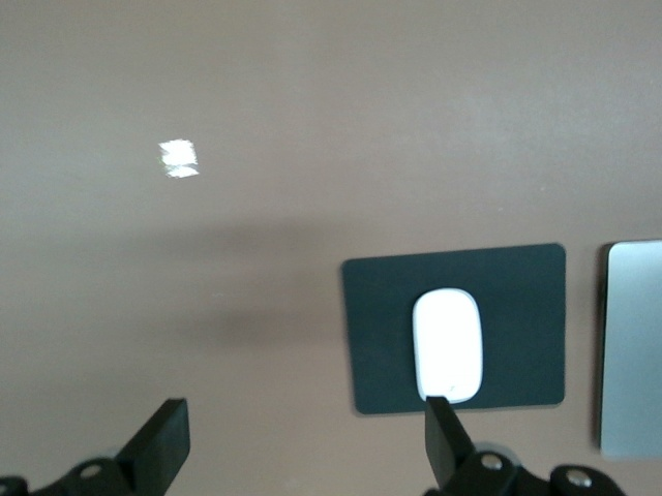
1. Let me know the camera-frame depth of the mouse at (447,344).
Maybe 373 mm.
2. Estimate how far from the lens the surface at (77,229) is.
I'd estimate 384 mm.
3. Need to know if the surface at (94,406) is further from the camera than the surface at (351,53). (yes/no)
Yes
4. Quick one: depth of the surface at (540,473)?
405 mm from the camera.
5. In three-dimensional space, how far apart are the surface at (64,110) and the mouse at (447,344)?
About 414 mm apart.
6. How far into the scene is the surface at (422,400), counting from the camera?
About 397 mm.
